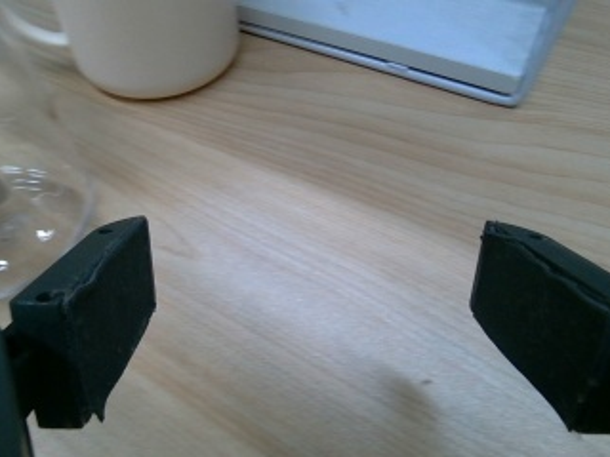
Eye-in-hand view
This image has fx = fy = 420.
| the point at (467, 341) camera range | 13 centimetres |
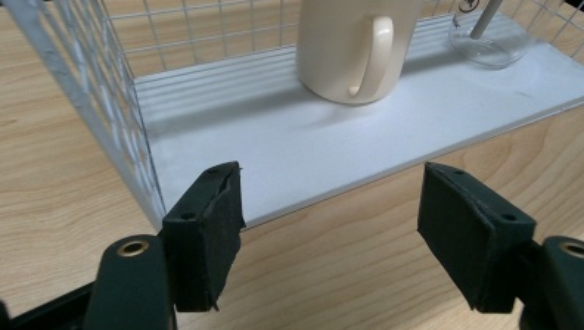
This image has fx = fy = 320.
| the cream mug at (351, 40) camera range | 20 centimetres |
